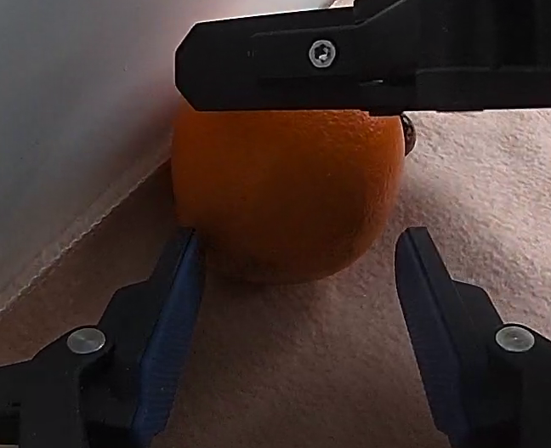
Of the two, the point at (326, 126) and the point at (161, 147), the one nearest the camera is the point at (326, 126).
Of the two, the point at (391, 65) and the point at (335, 161), the one nearest the camera is the point at (391, 65).
Of the two, the point at (233, 325) and the point at (167, 2), the one nearest the camera is the point at (167, 2).
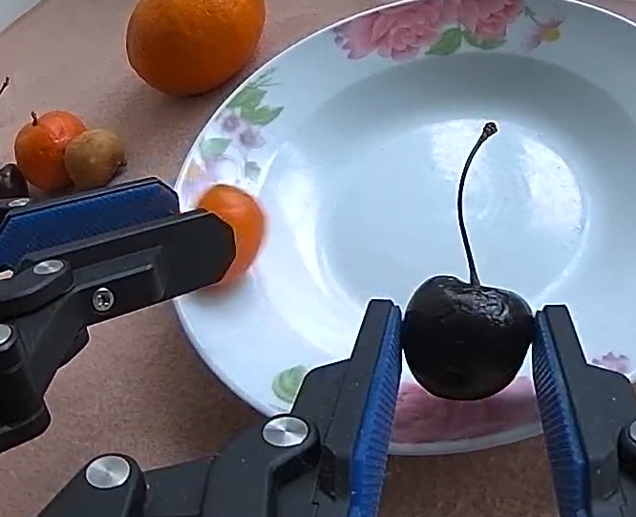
Of the two, the point at (600, 35) and the point at (116, 61), the one nearest the camera is the point at (600, 35).
Of the two, the point at (317, 494) and the point at (274, 349), the one nearest the camera is the point at (317, 494).
Of the two, the point at (201, 269) and the point at (173, 508), the one nearest the camera is the point at (173, 508).
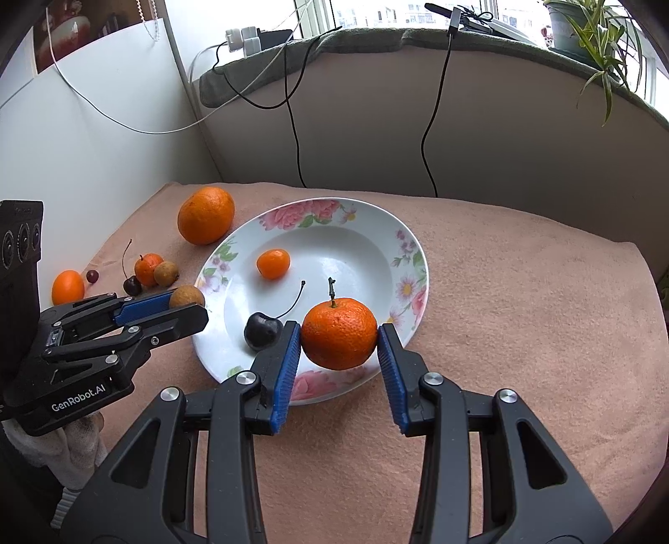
Of the two, the point at (351, 224) and the point at (199, 112), the one nearest the camera is the point at (351, 224).
Of the two, the point at (188, 445) and the point at (325, 360), the one nearest the camera is the point at (188, 445).
Of the two, the point at (300, 297) and the point at (408, 311), the one nearest the camera is the point at (408, 311).
